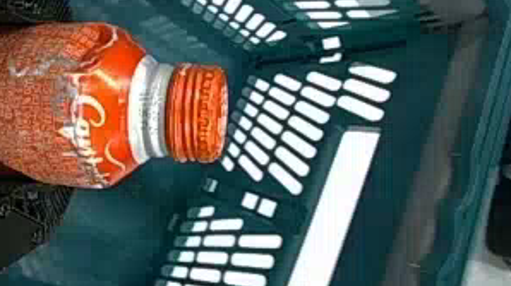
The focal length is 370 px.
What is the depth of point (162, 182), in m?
0.36
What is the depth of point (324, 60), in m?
0.30
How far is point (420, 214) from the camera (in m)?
0.18
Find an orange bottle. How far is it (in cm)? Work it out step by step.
Position in the image: (47, 100)
Endpoints: (60, 183), (63, 24)
Apparent size = √((63 − 60)² + (183 − 24)²) = 159 px
True size ≈ 6.0 cm
Depth = focal length × true size ÷ apparent size = 370 × 6.0 ÷ 159 = 14.0 cm
